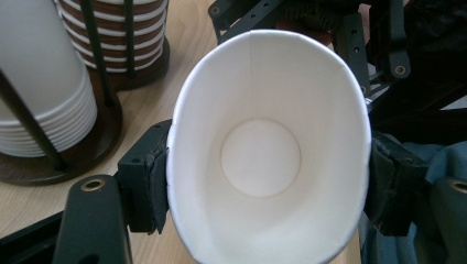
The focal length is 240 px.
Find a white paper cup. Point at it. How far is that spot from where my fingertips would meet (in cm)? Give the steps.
Where the fingertips would meet: at (255, 145), depth ≈ 11.2 cm
White paper cup: at (268, 144), depth ≈ 12.4 cm
Ahead = object depth - fingertip depth = 12.4 - 11.2 = 1.2 cm
Right of the fingertips ≈ 0.8 cm
Down from the fingertips ≈ 0.0 cm
Distance = √(ahead² + right² + down²) = √(1.2² + 0.8² + 0.0²) = 1.4 cm
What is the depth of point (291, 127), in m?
0.118
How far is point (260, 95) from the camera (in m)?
0.107
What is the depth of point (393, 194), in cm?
6.9
